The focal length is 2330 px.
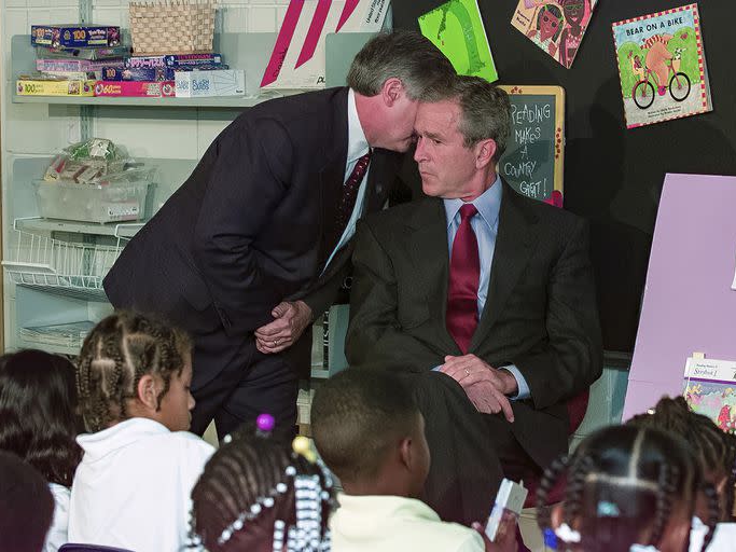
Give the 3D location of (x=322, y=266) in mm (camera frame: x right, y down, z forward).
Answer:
(-124, -25, 6407)

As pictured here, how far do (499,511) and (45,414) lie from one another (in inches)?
44.6

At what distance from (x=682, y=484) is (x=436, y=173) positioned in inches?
145

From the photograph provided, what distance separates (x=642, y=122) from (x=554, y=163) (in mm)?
330

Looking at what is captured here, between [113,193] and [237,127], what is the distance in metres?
2.32

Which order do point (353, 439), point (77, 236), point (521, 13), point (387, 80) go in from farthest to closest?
point (77, 236) > point (521, 13) > point (387, 80) > point (353, 439)

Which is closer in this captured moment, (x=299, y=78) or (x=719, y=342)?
(x=719, y=342)

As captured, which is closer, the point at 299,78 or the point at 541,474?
the point at 541,474

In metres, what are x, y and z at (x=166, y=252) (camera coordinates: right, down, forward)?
(-0.52, -0.06, 6.01)

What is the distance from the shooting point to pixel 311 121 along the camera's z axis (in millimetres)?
5813

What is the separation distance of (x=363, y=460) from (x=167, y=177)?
4913 millimetres

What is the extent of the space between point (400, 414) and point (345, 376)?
0.18 meters

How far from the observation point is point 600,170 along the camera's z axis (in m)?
7.03

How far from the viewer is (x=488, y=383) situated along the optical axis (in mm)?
5788

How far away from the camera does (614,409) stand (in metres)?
7.30

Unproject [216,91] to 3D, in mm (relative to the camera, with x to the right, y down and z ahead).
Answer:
(-511, -621, 7834)

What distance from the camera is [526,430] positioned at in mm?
5846

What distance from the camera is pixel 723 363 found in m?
6.17

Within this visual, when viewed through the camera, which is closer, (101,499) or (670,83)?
(101,499)

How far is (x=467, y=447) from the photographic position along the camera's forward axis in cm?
562

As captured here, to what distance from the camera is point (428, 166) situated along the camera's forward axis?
620 centimetres

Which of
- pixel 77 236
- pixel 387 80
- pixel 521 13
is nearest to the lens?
pixel 387 80

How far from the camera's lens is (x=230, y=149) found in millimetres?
5794
